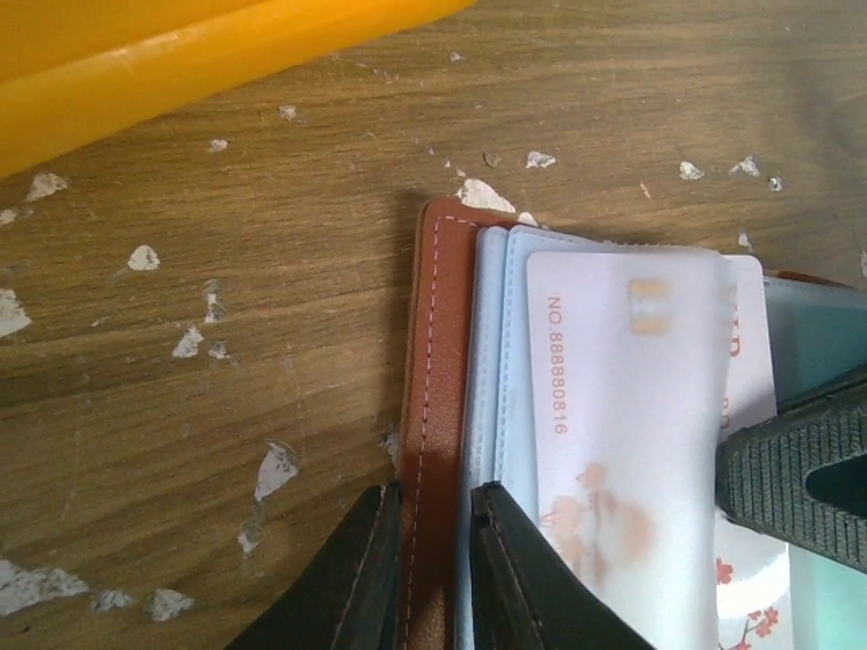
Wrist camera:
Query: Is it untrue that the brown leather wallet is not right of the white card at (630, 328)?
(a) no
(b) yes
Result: a
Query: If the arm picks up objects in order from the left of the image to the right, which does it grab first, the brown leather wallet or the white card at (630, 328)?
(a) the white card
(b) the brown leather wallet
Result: b
